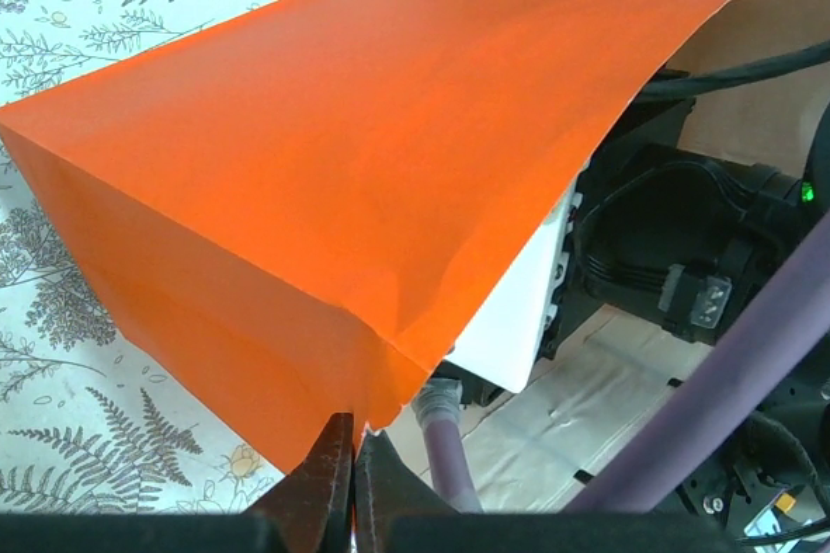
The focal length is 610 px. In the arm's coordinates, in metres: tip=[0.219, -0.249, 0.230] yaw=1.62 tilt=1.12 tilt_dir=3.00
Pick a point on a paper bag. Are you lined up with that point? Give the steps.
Paper bag: at (299, 176)
Where the gripper would land if lowered vertically: (228, 449)
Offset right in the picture: about -0.016 m (measured parallel to the ground, though from here the point appears right of the landing spot)
Offset up in the picture: about 0.064 m
Picture right, in the arm's axes = (cos(yaw), sin(yaw)) = (cos(1.62), sin(1.62)) = (-0.049, 0.999)
Picture up, in the arm's axes = (-sin(yaw), cos(yaw)) = (-0.999, -0.049)
Move = offset right * picture right + offset up * picture up = -0.016 * (-0.049, 0.999) + 0.064 * (-0.999, -0.049) = (-0.063, -0.019) m
Target = tip + move = (0.219, -0.249) + (-0.063, -0.019) = (0.156, -0.268) m
Length of the move = sqrt((-0.063)^2 + (-0.019)^2) = 0.066 m
Lined up (within 0.02 m)? 0.066 >= 0.02, so no
